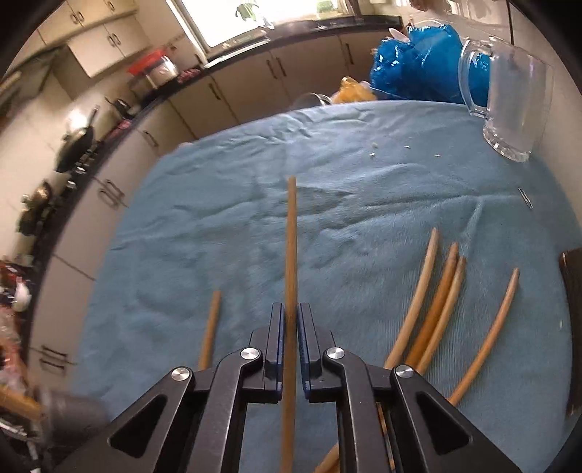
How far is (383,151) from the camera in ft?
0.692

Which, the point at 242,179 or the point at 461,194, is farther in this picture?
the point at 242,179

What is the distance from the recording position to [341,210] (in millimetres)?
190

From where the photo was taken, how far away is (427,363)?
0.355 feet

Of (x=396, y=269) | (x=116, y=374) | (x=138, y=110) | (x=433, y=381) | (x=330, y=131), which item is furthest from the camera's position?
(x=138, y=110)

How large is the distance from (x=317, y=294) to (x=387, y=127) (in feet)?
0.745

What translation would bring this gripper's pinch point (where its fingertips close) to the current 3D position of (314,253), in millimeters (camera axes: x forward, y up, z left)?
(49, 35, -21)

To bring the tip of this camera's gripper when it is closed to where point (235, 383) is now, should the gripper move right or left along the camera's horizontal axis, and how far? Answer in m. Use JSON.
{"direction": "left", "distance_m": 0.018}

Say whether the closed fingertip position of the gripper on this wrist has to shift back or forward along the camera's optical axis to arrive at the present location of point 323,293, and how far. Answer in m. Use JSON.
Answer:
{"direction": "forward", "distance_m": 0.030}

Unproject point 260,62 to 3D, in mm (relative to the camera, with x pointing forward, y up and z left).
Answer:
(870, 1010, 139)

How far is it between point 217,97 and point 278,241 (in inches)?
52.76

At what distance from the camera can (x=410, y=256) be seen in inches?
5.89

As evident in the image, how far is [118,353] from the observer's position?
7.41 inches

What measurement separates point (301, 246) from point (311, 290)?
41 mm

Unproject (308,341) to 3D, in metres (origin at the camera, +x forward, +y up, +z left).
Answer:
(0.088, -0.038, -0.009)

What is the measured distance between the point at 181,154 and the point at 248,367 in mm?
421

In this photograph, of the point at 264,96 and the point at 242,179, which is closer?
the point at 242,179

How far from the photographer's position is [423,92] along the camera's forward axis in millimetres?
340

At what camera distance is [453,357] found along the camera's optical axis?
105 mm

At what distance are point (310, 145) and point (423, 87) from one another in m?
0.378

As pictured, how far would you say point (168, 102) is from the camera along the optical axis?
1058 millimetres

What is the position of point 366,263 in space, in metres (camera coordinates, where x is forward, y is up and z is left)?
(0.159, -0.009, -0.060)

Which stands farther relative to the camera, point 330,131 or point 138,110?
point 138,110

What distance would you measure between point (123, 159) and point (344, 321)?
1.209 meters

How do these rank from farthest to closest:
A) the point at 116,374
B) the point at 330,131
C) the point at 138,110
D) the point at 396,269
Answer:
the point at 138,110, the point at 330,131, the point at 116,374, the point at 396,269

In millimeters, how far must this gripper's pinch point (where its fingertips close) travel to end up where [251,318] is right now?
49

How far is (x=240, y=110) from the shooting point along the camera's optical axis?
1157 mm
